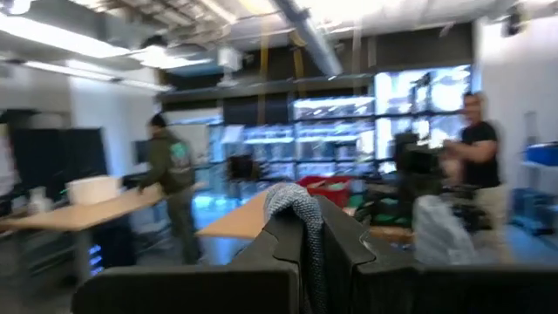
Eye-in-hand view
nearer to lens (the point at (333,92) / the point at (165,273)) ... the point at (165,273)
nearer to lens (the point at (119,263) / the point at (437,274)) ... the point at (437,274)
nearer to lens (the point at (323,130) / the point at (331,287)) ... the point at (331,287)
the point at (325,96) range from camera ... 3.7m
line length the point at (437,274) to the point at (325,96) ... 3.8m
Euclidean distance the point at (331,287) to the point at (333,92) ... 3.8m
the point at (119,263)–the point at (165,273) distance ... 3.1m
